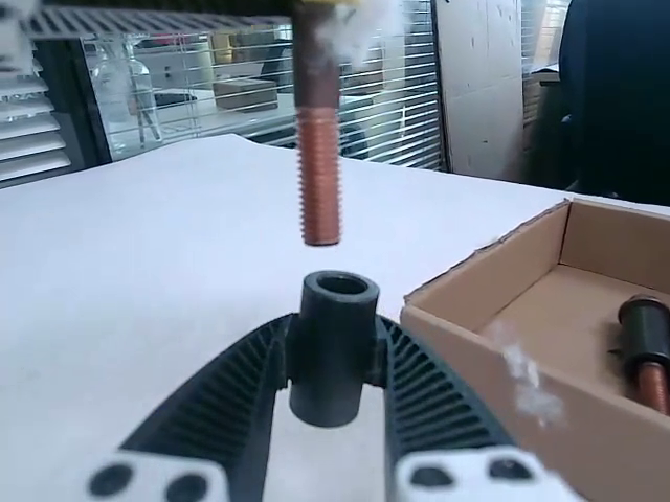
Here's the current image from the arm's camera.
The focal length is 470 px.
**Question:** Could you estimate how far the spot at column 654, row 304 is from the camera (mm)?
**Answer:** 215 millimetres

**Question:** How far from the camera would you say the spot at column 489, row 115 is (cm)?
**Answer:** 135.8 centimetres

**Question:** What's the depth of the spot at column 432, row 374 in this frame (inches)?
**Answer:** 3.9 inches

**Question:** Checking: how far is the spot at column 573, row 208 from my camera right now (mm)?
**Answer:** 278 millimetres

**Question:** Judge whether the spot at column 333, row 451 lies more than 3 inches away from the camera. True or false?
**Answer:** true

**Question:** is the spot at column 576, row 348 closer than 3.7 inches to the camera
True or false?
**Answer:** false

